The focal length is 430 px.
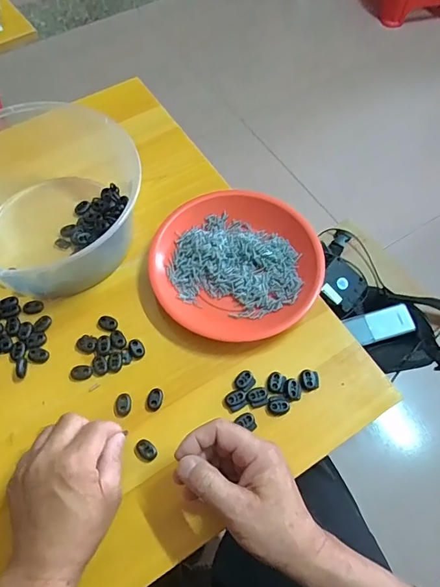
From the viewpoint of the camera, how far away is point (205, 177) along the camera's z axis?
0.576 meters

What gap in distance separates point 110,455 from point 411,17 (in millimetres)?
1817

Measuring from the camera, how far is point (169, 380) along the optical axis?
1.485 feet

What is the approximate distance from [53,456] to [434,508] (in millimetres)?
722

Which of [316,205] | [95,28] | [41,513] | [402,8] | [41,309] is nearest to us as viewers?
[41,513]

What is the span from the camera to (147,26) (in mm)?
1731

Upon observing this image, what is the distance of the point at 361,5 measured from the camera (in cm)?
167.2

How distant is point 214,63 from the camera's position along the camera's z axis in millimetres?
1784

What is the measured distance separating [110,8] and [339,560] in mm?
1999

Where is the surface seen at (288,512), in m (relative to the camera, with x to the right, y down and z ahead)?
(0.052, 0.166, 0.326)

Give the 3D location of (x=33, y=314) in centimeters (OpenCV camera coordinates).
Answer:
(-21.0, 2.4, 48.4)

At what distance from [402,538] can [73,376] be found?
71.1cm

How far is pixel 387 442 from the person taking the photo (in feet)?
2.677

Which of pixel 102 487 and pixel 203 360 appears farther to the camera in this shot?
pixel 203 360

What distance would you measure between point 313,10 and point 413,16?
0.361 meters

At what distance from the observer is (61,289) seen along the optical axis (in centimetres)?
48.0

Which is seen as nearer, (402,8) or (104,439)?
(104,439)

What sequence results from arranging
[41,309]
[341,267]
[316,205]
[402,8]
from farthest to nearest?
[402,8], [316,205], [341,267], [41,309]

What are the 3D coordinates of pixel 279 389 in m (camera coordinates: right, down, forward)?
(0.061, 0.100, 0.445)

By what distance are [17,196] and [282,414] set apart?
16.30 inches

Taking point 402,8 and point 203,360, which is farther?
point 402,8

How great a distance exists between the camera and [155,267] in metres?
0.487

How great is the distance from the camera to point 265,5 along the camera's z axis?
1644 millimetres
